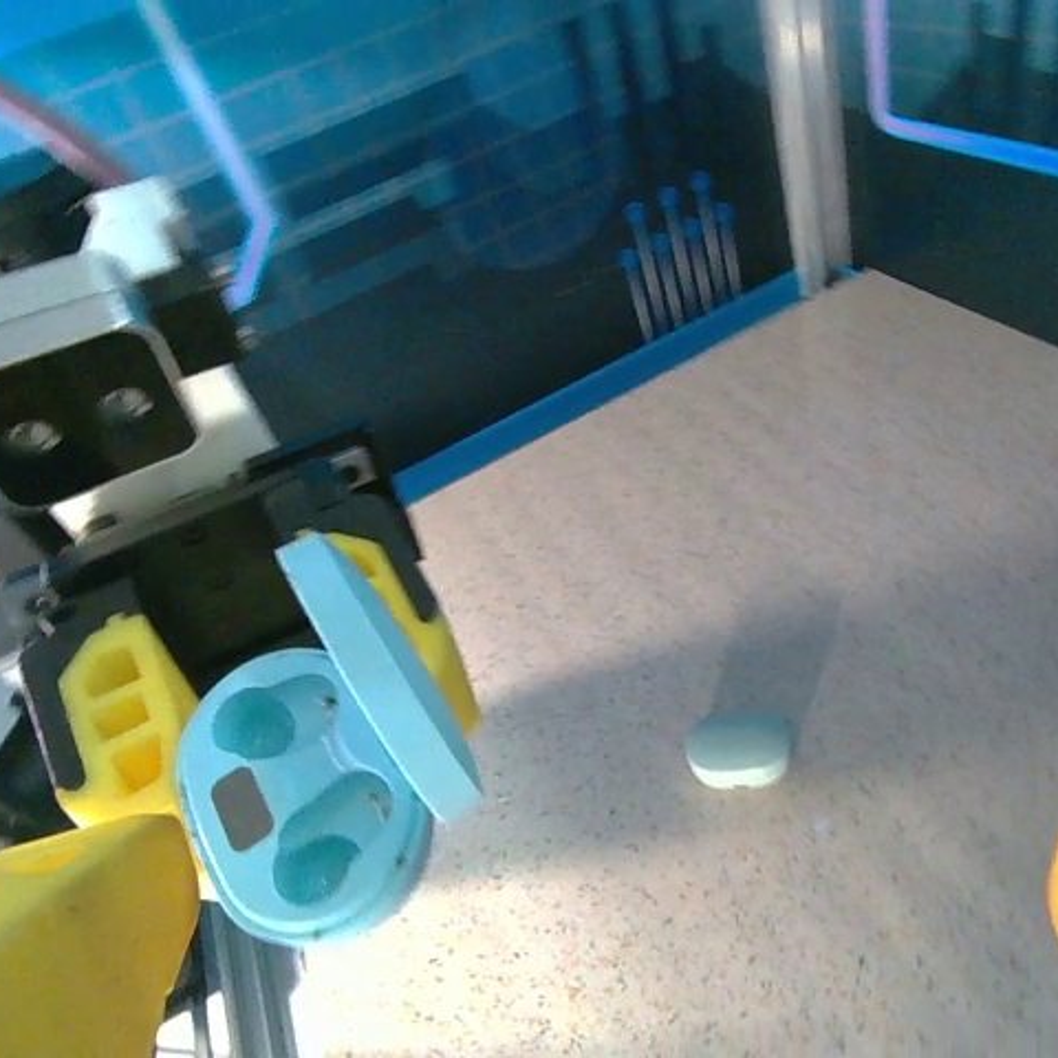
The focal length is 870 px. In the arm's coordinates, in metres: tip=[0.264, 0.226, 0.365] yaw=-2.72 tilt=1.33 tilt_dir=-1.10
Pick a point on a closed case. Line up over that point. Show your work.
Closed case: pixel (741, 748)
Spot straight below the gripper: below the image
Gap right in the image ≈ 0.002 m
Gap up in the image ≈ 0.240 m
Image right, in the arm's axes = (cos(yaw), sin(yaw)) = (cos(-2.72), sin(-2.72)) = (-0.912, -0.409)
Image up, in the arm's axes = (-sin(yaw), cos(yaw)) = (0.409, -0.912)
Move = gap right × image right + gap up × image up = 0.002 × (-0.912, -0.409) + 0.240 × (0.409, -0.912) = (0.096, -0.220) m
Target = tip + move = (0.264, 0.226) + (0.096, -0.220) = (0.360, 0.006) m
Distance to move = √(0.096² + (-0.220)²) = 0.240 m
Lined up before the move (within 0.02 m)? 0.240 ≥ 0.02, so no
